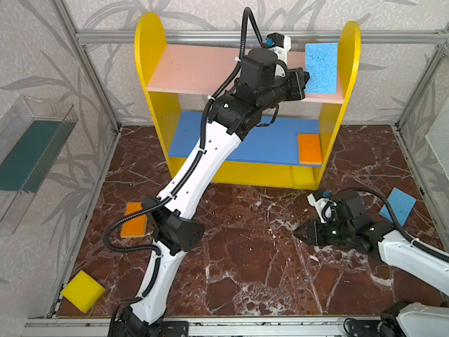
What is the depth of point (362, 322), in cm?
77.2
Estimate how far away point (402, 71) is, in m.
1.102
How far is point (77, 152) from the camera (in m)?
1.016
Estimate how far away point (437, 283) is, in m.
0.510
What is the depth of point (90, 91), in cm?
109.4
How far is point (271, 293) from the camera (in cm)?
82.3
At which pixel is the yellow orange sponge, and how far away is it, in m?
(309, 145), 0.959 m
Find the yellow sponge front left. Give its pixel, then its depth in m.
(83, 291), 0.809 m
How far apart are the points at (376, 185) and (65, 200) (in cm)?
103.7
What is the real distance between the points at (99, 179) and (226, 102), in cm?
78.6
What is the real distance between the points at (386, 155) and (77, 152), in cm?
112.2
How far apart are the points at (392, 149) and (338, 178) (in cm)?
27.4
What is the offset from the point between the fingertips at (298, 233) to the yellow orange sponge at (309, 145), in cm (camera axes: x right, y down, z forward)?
5.1, -25.5, 9.7
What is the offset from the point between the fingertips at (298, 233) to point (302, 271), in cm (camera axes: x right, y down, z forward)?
1.1, 11.1, 0.1
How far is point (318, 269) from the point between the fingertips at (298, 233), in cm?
12.2
